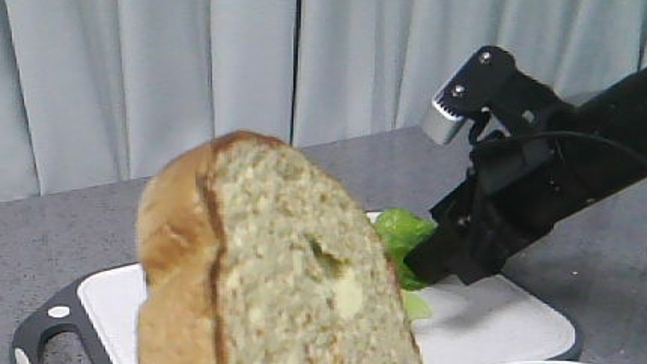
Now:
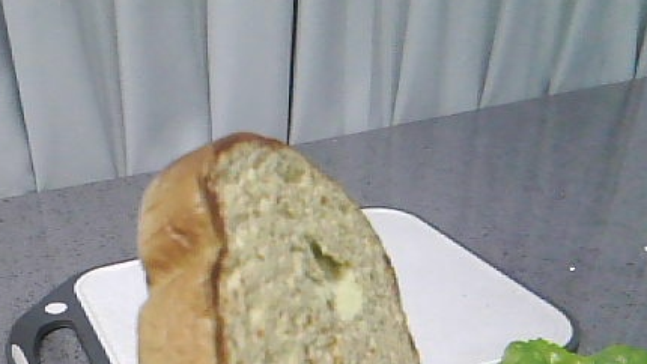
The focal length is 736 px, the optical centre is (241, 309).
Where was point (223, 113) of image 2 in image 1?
[226, 115]
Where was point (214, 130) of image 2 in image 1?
[216, 132]
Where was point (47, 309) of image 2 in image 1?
[50, 312]
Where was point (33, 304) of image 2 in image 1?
[37, 308]
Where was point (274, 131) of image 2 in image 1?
[276, 132]
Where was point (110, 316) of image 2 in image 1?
[113, 320]
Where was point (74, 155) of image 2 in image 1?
[77, 158]
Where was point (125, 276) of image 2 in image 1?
[128, 279]
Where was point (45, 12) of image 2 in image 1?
[49, 16]
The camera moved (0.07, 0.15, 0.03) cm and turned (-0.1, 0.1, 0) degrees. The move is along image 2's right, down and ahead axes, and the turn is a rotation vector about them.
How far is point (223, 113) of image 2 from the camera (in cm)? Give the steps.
Match in image 1: (226, 115)
Lens distortion: small
With the camera's turn undone = (226, 115) rotated by (0.1, -0.1, 0) degrees = (225, 114)
Disparity in x = 225 - 223 = 2 px, too small to triangulate
Depth by eye ~ 77.2 cm
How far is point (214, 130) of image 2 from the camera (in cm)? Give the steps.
Match in image 1: (216, 132)
Lens distortion: small
With the camera's turn undone = (216, 132) rotated by (0.1, -0.1, 0) degrees = (215, 131)
Disparity in x = 215 - 214 = 1 px, too small to triangulate
Depth by eye ~ 78.1 cm
